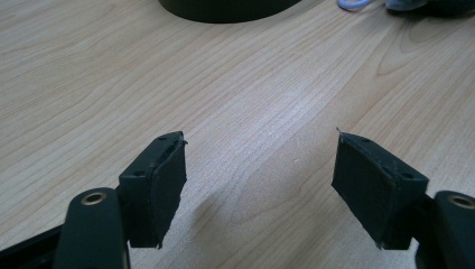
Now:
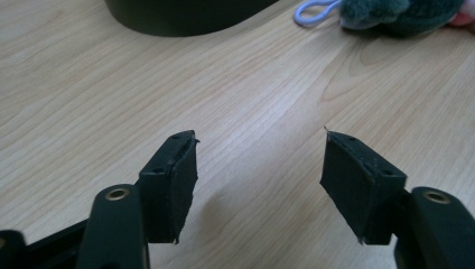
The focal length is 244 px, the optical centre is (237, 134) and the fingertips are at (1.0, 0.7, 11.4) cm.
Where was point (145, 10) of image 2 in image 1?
out of view
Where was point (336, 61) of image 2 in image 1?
[386, 39]
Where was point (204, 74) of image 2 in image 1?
[260, 54]
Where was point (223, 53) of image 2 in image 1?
[275, 36]
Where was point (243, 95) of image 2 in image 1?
[300, 73]
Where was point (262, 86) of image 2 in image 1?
[318, 64]
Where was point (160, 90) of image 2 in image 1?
[220, 69]
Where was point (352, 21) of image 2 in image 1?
[397, 3]
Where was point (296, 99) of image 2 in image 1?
[353, 74]
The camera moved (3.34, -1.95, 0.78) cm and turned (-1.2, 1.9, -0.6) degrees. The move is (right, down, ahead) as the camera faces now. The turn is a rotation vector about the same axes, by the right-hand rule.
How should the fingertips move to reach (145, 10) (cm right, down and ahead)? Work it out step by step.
Match in image 1: out of view, so can't triangulate
Depth ≈ 17.3 cm
Right of the camera = (x - centre x) × depth / focal length = (145 - 237) × 17.3 / 244 = -6.5 cm
Down from the camera = (y - centre y) × depth / focal length = (10 - 134) × 17.3 / 244 = -8.8 cm
From the fingertips = (right, down, depth) - fingertips = (-6.5, -8.8, 17.3) - (1.0, 0.7, 11.4) = (-7.5, -9.5, 5.9) cm
If I closed now, would that point be between the fingertips? no
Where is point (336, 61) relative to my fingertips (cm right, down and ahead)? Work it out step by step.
Match in image 1: (386, 39)
Lens distortion: small
Without the rotation = (386, 39) rotated by (1.2, -1.9, 0.6) degrees = (377, 37)
Disparity in x = 377 - 336 = 41 px
Pixels from centre = 377 - 237 = 140 px
Depth = (focal length × move right - pixels from centre × move ahead) / disparity = (244 × 3.34 - 140 × 0.78) / 41 = (814.96 - 109.2) / 41 = 705.76 / 41 = 17.2 cm
Right of the camera = (x - centre x) × depth / focal length = (336 - 237) × 17.2 / 244 = 7.0 cm
Down from the camera = (y - centre y) × depth / focal length = (61 - 134) × 17.2 / 244 = -5.1 cm
From the fingertips = (right, down, depth) - fingertips = (7.0, -5.1, 17.2) - (1.0, 0.7, 11.4) = (6.0, -5.8, 5.8) cm
If I closed now, would that point be between the fingertips? no
